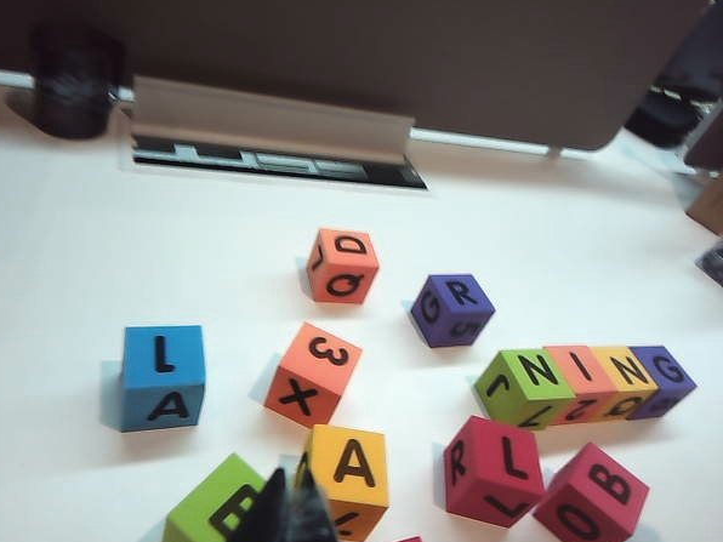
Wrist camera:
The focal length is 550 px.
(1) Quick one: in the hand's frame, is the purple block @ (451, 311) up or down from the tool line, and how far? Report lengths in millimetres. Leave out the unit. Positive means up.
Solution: -189
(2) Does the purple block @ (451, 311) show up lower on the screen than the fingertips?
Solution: no
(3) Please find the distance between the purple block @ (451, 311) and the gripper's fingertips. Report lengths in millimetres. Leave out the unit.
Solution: 408
